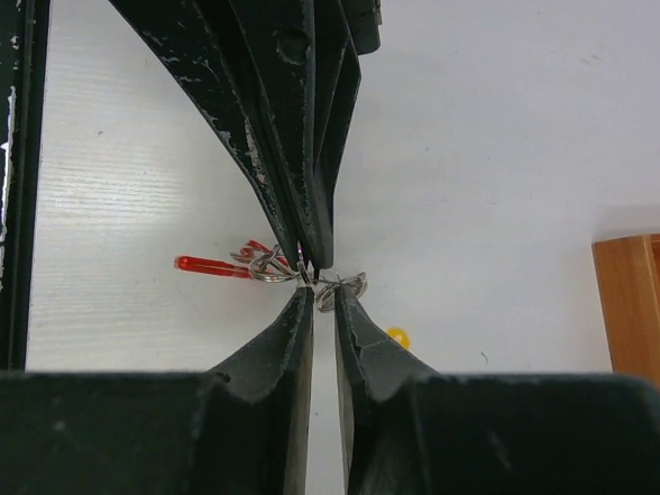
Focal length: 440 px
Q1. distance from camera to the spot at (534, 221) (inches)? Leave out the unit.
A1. 14.4

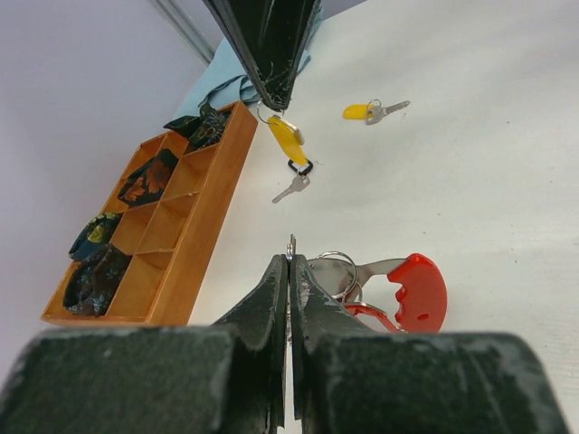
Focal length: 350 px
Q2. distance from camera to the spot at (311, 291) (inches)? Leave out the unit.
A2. 4.0

